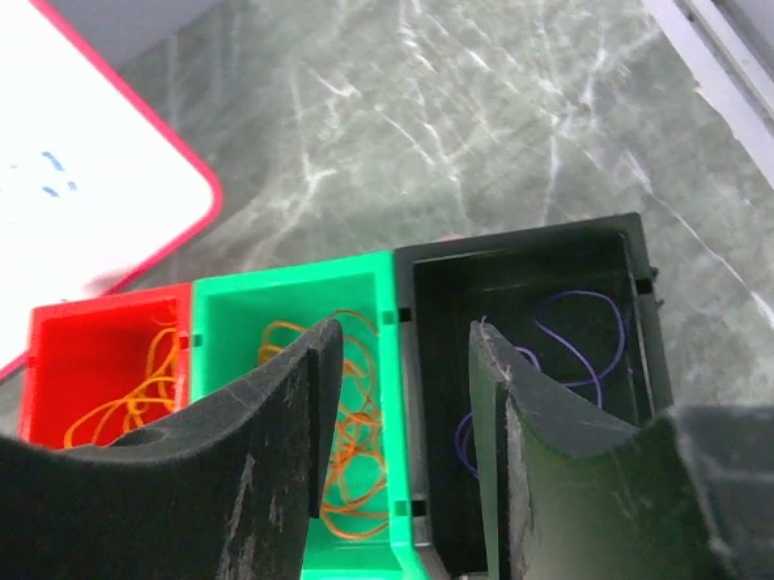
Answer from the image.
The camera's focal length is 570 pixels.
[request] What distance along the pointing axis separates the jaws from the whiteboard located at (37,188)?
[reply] 17.8 cm
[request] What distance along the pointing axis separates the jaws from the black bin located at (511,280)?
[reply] 12.4 cm
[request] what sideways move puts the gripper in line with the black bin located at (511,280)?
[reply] 5.4 cm right
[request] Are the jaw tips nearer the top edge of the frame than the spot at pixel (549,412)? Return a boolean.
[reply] true
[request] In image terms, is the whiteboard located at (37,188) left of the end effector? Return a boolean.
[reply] true
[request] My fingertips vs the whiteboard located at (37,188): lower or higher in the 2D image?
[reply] lower
